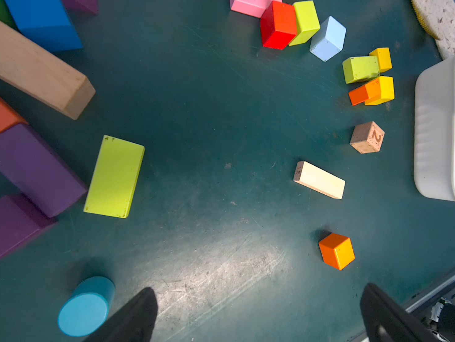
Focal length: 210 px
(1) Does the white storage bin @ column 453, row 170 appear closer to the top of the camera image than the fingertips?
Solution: Yes.
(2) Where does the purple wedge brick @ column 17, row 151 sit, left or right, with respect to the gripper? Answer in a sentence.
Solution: Relative to the gripper, the purple wedge brick @ column 17, row 151 is on the left.
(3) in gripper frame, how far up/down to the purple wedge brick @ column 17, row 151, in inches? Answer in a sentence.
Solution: The gripper's vertical error to the purple wedge brick @ column 17, row 151, expressed in its own frame, is 1.4 inches up.
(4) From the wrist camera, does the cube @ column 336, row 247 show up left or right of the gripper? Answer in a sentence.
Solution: Measured against the claw, the cube @ column 336, row 247 lies right.
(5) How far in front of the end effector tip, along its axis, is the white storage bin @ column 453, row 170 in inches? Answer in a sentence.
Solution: Along where the gripper points, the separation between its tips and the white storage bin @ column 453, row 170 is 8.7 inches.
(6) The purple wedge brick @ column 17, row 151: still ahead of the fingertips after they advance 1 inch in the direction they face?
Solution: Yes
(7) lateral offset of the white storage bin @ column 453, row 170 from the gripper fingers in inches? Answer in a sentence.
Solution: To line the gripper up with the white storage bin @ column 453, row 170, it needs to move 11.8 inches to the right.
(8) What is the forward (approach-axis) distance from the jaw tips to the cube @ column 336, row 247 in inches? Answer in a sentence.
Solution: Counting only the direction the gripper points, the cube @ column 336, row 247 is ahead of the jaw tips by 5.0 inches.
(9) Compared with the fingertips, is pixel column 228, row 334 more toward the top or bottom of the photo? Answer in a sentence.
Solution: Pixel column 228, row 334 is closer to the bottom edge than the fingertips.
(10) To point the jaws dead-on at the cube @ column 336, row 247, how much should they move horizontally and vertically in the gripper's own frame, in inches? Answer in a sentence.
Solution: In the gripper's frame, pointing the fingers straight at the cube @ column 336, row 247 calls for a shift of 3.9 inches to the right and 4.1 inches down.
